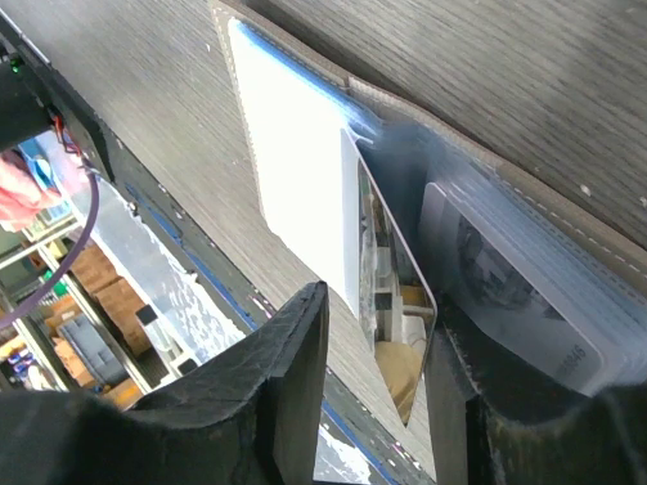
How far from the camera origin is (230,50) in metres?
0.175

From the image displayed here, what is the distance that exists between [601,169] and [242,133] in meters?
0.154

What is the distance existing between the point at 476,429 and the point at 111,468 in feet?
0.131

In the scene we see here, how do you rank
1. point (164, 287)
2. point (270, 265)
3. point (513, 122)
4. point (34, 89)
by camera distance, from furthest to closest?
point (164, 287) → point (34, 89) → point (270, 265) → point (513, 122)

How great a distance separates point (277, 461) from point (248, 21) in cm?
11.7

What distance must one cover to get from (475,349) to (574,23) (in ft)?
0.187

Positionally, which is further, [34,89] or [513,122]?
[34,89]

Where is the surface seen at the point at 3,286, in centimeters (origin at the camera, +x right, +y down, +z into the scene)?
(-226.4, 30.9, 422.2)

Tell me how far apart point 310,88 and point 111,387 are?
4.124 metres

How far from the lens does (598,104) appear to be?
0.294 feet

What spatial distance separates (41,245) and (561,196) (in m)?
5.156

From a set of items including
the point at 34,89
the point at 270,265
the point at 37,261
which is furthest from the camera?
the point at 37,261

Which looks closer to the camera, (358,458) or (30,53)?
(358,458)

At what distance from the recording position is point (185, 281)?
49.8 cm

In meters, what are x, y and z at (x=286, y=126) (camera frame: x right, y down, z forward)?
(-0.010, -0.033, 0.161)

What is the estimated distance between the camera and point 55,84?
454 mm

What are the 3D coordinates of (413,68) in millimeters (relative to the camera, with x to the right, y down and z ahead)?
(20, -39, 122)

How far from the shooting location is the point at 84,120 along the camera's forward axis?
0.435 meters

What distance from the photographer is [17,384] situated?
154.45 inches

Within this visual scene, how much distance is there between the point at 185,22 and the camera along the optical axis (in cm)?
20.7

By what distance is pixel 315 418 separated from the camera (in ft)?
0.396

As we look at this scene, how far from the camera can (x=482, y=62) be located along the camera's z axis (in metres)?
0.105

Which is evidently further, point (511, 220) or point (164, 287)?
point (164, 287)
